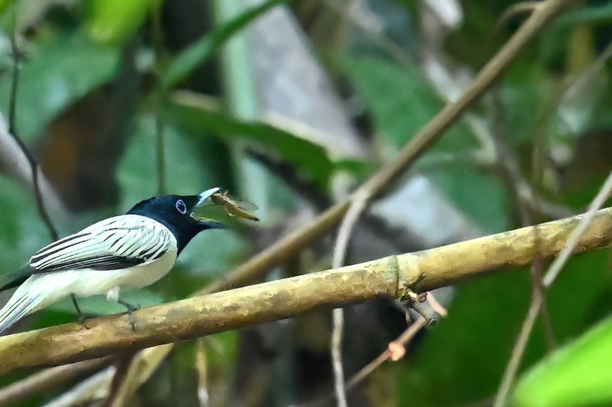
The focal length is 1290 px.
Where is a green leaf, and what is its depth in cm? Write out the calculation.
Location: (251, 134)
Opposite edges: (168, 101), (335, 165)
Apparent size = √((335 - 168)² + (165 - 101)²) = 179 px
Real size ≈ 14.7 cm
Depth = focal length · real size / apparent size = 1290 · 14.7 / 179 = 105.9 cm
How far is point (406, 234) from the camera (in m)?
1.135
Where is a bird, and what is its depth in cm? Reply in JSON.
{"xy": [46, 284], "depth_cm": 70.1}
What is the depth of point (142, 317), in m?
0.687
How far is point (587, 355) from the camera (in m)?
0.375
